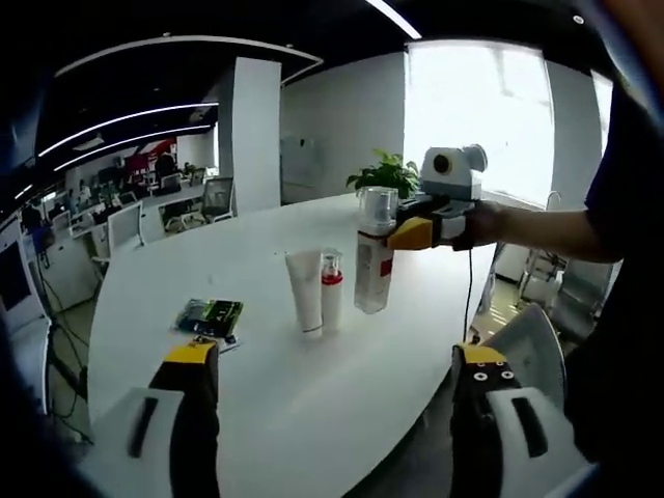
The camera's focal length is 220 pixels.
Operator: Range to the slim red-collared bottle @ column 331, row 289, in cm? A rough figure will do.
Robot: approximately 37 cm
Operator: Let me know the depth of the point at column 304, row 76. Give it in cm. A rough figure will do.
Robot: approximately 291 cm
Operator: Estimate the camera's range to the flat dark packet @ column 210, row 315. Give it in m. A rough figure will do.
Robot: approximately 0.43 m
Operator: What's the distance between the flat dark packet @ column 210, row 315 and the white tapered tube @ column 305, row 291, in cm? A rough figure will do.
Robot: approximately 27 cm
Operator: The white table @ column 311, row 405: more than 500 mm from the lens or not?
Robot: no
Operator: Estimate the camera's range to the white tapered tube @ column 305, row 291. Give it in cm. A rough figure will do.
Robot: approximately 34 cm
